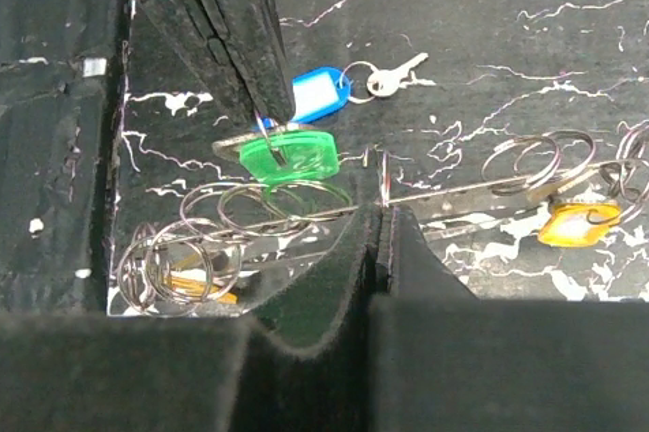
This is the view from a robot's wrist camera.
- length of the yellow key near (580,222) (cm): 3.0
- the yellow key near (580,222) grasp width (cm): 1.9
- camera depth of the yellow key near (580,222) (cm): 25.1
